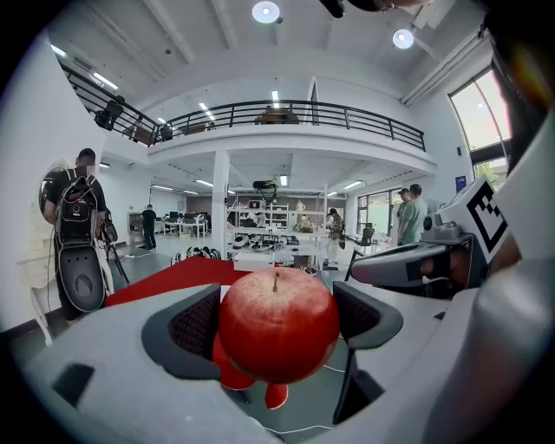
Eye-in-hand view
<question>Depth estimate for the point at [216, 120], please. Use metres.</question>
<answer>2.549 metres</answer>
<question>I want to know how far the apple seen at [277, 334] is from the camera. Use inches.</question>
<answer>2.2 inches</answer>
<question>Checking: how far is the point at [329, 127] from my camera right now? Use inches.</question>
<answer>84.9 inches</answer>
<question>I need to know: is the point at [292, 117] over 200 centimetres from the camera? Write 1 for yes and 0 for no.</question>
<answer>1</answer>
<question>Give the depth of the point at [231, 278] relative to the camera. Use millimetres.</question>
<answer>662 millimetres</answer>
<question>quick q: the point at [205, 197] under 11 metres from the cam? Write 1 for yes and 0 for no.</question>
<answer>1</answer>
